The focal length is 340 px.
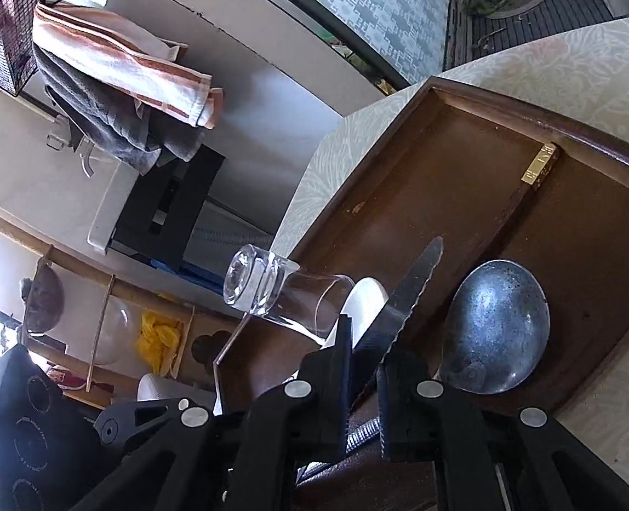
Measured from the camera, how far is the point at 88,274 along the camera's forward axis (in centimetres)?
112.3

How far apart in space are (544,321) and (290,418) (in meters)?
0.079

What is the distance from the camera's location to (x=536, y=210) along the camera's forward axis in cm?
11.8

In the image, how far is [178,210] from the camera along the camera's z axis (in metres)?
0.811

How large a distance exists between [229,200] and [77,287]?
73.0 cm

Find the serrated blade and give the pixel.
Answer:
(413,289)

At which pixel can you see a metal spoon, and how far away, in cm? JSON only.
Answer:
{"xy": [496, 333], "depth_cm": 9.6}

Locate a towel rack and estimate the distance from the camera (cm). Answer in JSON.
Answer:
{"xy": [107, 75], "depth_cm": 40.0}

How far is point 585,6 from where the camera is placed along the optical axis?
62.5 cm

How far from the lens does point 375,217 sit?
202 millimetres

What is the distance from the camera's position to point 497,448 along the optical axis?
65mm

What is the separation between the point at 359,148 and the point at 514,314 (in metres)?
0.214

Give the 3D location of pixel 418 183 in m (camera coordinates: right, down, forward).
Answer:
(0.059, -0.041, 0.183)

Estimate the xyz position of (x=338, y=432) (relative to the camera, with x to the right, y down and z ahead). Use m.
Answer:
(0.005, 0.043, 0.074)

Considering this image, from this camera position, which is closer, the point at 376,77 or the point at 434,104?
the point at 434,104

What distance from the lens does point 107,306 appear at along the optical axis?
1.053 metres

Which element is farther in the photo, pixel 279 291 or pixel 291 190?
pixel 291 190

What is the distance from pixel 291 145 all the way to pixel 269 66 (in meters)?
0.237

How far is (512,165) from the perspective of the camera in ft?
0.441

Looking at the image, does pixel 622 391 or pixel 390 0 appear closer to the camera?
pixel 622 391
